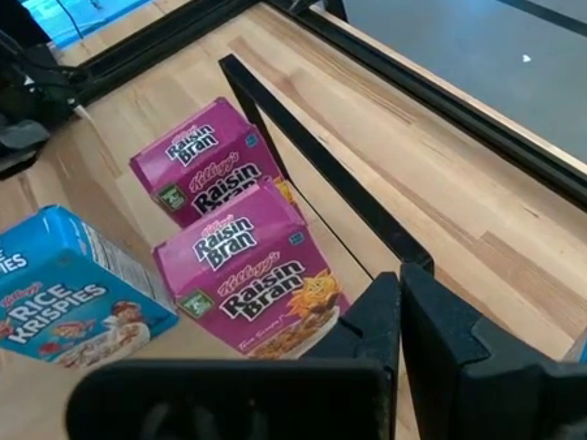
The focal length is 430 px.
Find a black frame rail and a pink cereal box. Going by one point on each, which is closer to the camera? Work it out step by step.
Black frame rail: at (198, 24), depth ≈ 64.2 cm
Pink cereal box: at (250, 280), depth ≈ 21.7 cm
Comparison: 21.7 < 64.2
Closer to the camera: pink cereal box
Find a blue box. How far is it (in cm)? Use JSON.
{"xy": [44, 292], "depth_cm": 24.1}
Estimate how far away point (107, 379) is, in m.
0.037
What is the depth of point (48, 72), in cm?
57.5
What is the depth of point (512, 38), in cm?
188.4
